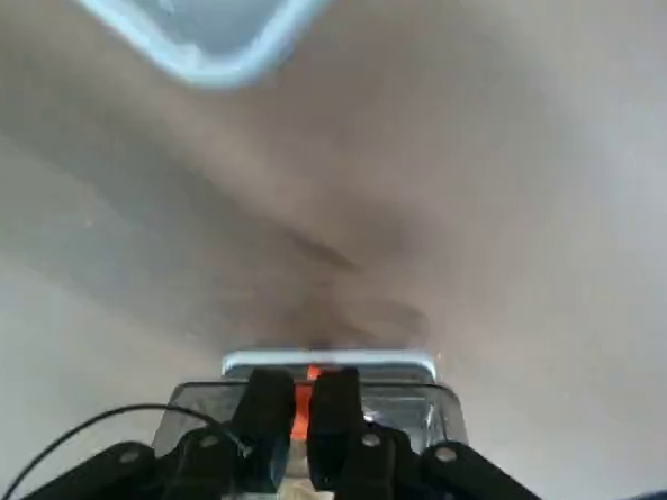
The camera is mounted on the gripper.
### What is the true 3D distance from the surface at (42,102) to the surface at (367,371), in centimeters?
20cm

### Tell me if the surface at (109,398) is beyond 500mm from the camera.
No

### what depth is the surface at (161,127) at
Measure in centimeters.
18cm

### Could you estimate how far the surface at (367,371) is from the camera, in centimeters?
25cm

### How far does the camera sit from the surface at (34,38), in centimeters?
16cm

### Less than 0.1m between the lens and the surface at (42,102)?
No

